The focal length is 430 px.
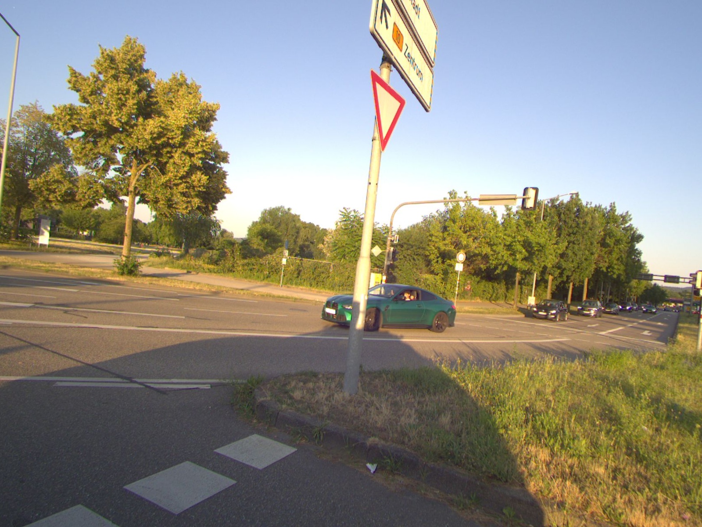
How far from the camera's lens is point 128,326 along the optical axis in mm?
8658

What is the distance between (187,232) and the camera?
48.5 meters

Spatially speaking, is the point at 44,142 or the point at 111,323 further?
the point at 44,142

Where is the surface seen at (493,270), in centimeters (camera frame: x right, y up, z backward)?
(1369, -67, -4084)

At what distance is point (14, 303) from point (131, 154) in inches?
554

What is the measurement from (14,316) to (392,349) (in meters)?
7.21

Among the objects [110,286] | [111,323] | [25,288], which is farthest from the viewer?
[110,286]

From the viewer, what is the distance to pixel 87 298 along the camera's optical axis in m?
12.4

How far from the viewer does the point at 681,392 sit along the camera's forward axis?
653cm

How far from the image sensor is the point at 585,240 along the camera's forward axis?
39573 mm

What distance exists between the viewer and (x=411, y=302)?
1324 centimetres

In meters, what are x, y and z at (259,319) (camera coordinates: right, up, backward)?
(-2.58, -1.52, -12.42)

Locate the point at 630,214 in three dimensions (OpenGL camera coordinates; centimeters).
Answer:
(3551, 591, -5303)

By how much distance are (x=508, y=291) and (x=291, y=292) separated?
98.4 ft

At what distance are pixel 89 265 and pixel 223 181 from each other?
8.83 m

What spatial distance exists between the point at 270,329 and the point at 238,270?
23787mm

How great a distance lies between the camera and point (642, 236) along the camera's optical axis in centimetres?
5225

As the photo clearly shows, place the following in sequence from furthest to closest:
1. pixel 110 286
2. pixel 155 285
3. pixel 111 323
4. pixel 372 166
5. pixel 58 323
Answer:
pixel 155 285, pixel 110 286, pixel 111 323, pixel 58 323, pixel 372 166

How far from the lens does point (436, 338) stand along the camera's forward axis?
12507 mm

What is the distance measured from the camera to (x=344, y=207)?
3308 centimetres

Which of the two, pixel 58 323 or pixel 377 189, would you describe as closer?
pixel 377 189

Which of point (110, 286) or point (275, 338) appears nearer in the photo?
point (275, 338)

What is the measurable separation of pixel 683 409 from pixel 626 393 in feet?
2.45
